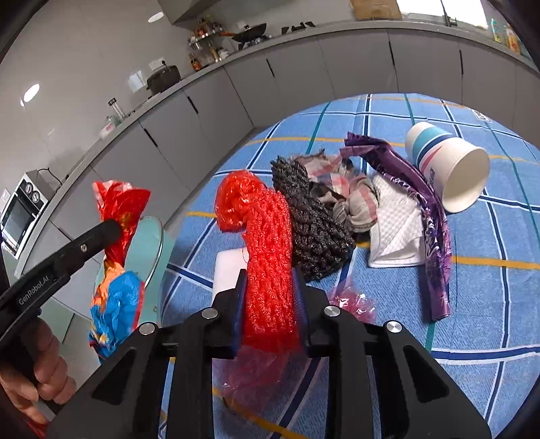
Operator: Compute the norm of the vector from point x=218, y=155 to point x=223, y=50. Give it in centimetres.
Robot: approx. 100.0 centimeters
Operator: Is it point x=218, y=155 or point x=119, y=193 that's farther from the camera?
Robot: point x=218, y=155
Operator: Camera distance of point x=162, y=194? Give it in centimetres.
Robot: approx. 123.9 centimeters
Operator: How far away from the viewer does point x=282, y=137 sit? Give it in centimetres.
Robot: approx. 31.3 centimeters
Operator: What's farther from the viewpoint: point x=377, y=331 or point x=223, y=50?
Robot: point x=223, y=50
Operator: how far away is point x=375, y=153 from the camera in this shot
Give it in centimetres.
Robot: approx. 16.8 centimeters
